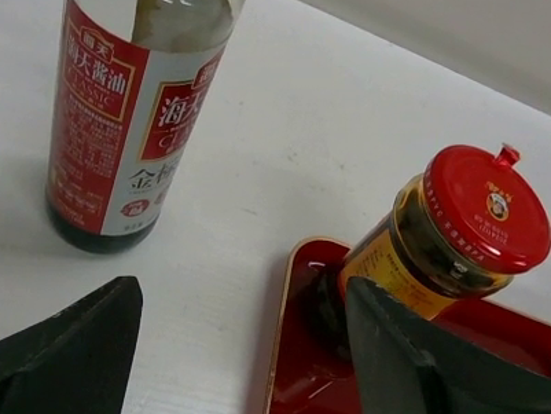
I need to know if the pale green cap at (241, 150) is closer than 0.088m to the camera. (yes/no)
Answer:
not in the image
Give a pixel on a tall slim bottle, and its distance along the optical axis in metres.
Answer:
(138, 98), 0.203m
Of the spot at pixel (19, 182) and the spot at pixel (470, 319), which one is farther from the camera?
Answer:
the spot at pixel (470, 319)
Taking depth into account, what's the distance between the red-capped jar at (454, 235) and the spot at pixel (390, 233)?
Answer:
0.036m
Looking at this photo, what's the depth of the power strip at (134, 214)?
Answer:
can't see any power strip
